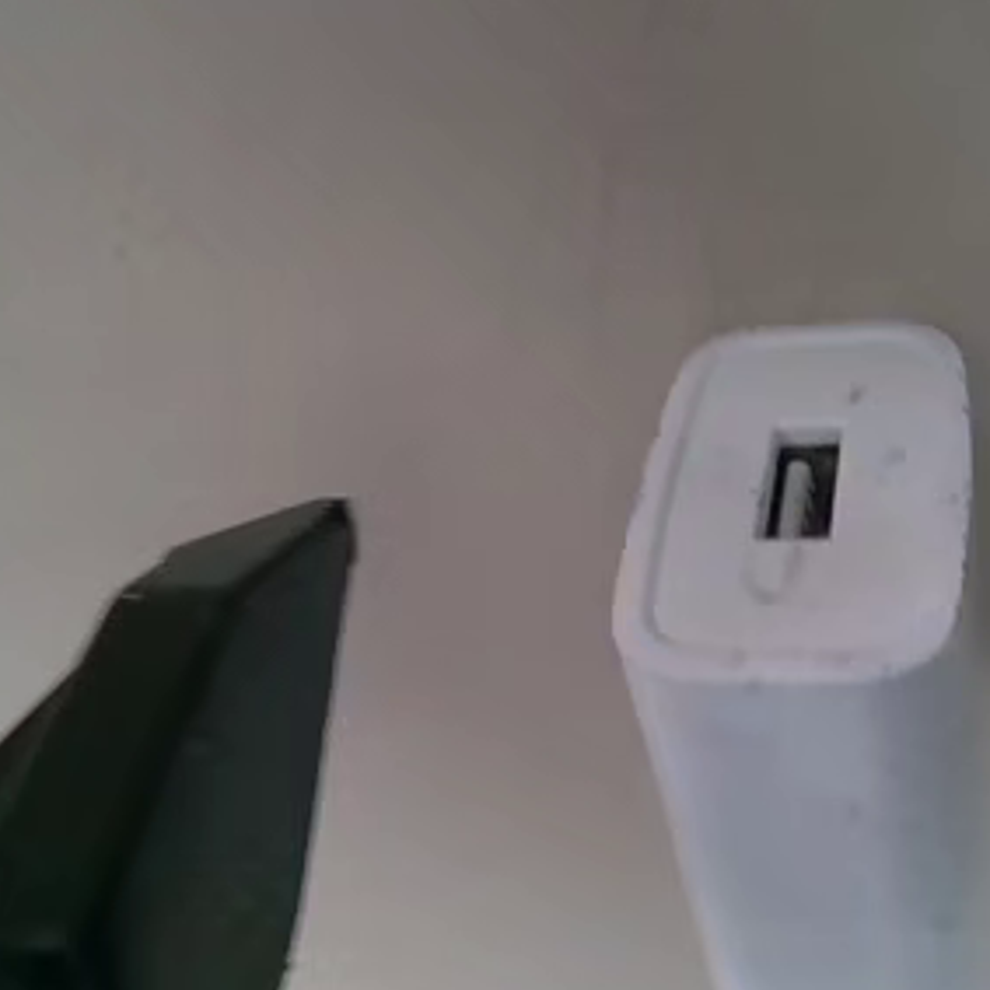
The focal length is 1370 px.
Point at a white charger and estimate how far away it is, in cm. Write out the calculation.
Location: (813, 669)
Opposite edges: (631, 694), (963, 694)
Span in pixels = 963 - 631 = 332 px
Real span ~ 2.3 cm
Depth = focal length * real span / span in pixels = 1370 * 2.3 / 332 = 9.5 cm
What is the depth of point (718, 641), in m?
0.093
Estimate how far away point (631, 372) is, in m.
0.121
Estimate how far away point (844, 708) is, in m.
0.090
